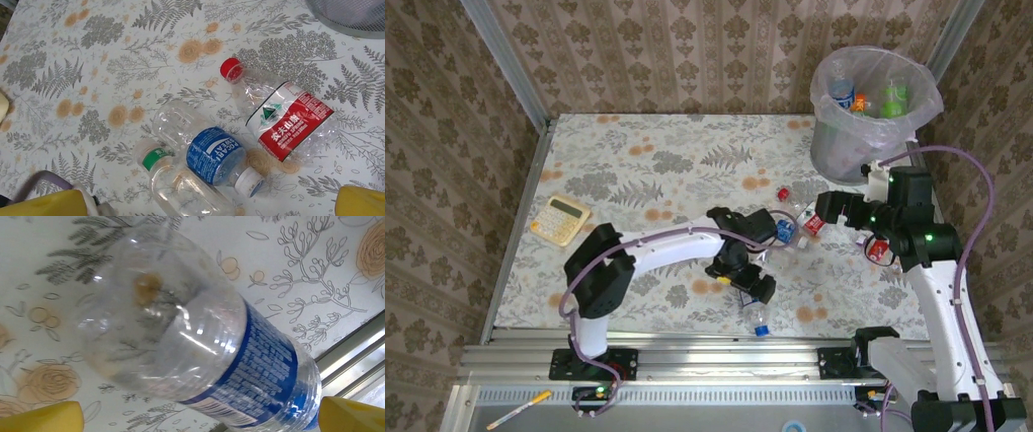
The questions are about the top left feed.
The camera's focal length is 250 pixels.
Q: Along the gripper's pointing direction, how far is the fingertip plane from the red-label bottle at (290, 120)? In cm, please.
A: 19.1 centimetres
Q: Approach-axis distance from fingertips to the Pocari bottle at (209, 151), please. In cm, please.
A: 17.2 centimetres
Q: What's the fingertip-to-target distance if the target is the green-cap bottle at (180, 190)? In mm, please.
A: 218 millimetres
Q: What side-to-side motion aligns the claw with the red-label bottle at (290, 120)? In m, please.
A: 0.098 metres right
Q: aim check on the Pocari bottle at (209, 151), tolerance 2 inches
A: No
